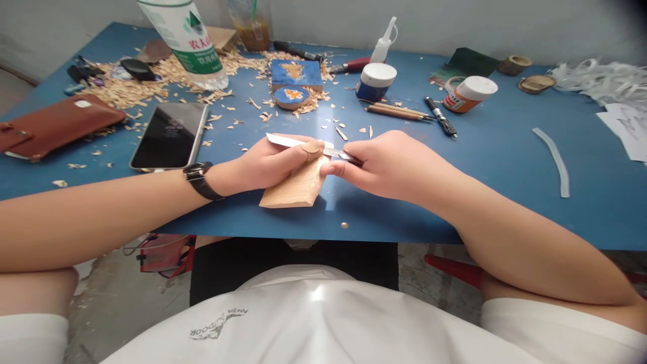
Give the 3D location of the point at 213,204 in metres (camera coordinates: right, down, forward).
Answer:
(-0.142, 0.036, 0.207)

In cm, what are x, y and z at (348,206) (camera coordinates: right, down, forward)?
(4.0, 4.3, 22.8)

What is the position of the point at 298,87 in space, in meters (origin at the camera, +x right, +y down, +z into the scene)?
(-0.043, -0.247, 0.302)

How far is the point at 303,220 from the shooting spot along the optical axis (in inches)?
8.52

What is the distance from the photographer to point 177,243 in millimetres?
972

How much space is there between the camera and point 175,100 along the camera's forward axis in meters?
0.29

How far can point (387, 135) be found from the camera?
15.2 cm

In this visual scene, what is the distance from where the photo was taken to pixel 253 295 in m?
0.22

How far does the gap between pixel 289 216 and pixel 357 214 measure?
0.317 ft

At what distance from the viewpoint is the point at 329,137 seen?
0.906 feet

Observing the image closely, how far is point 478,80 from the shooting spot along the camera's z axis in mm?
298

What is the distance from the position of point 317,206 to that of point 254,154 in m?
0.12

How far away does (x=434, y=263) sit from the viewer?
1028 millimetres

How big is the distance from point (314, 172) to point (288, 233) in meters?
0.12

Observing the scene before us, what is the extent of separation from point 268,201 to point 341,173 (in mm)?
96

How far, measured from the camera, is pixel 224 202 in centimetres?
20.8

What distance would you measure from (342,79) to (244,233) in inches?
17.39
